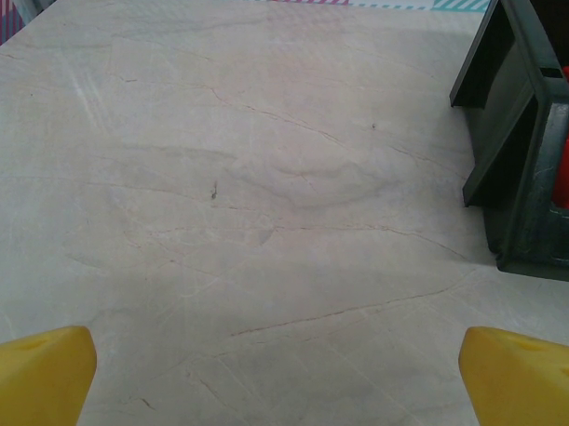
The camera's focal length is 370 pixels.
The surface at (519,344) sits 0.080 meters from the camera.
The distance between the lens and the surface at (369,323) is 0.159 meters.
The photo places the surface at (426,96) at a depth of 0.266 meters.
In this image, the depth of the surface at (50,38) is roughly 0.316 meters.
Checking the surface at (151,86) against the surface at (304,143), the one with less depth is the surface at (304,143).
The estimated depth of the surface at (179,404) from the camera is 0.137 meters.
